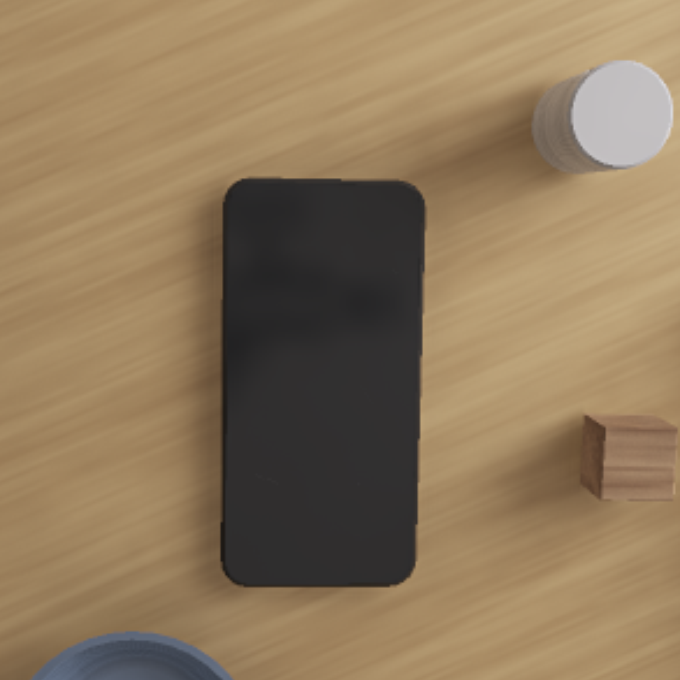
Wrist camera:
Q1. Is the cylinder @ (604, 119) farther from the camera than the spot at pixel (437, 630), or is it the other way around?
A1. the spot at pixel (437, 630)

Q2. Can you measure the phone @ (321, 381) to the cylinder @ (604, 119)?
A2. 0.128m

Q3. For this image, determine the depth of the phone @ (321, 381).
A3. 0.393m

Q4. need distance the spot at pixel (451, 19) to the spot at pixel (437, 630)
A4. 0.218m

Q5. Need depth of the block @ (627, 458) from the camera.
A5. 0.386m

Q6. the depth at the spot at pixel (249, 35)?
A6. 0.386m

